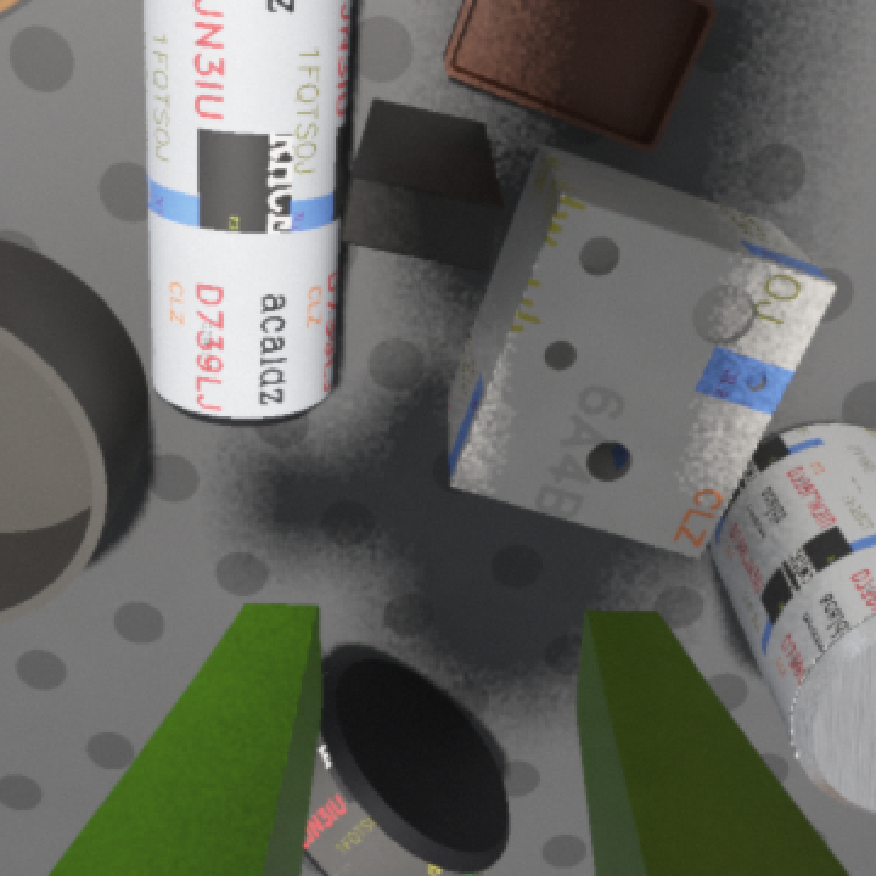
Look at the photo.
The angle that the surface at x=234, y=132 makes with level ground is 2 degrees.
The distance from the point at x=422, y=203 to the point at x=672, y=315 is 8.4 cm.
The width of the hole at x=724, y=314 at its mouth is 1.6 cm.
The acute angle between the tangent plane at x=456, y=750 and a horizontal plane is 90 degrees.
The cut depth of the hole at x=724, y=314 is 0.4 cm.
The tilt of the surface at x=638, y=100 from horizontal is 0 degrees.
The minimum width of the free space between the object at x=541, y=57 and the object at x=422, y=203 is 1.1 cm.
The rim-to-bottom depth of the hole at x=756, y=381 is 0.3 cm.
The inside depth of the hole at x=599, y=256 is 0.6 cm.
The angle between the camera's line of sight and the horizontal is 64 degrees.
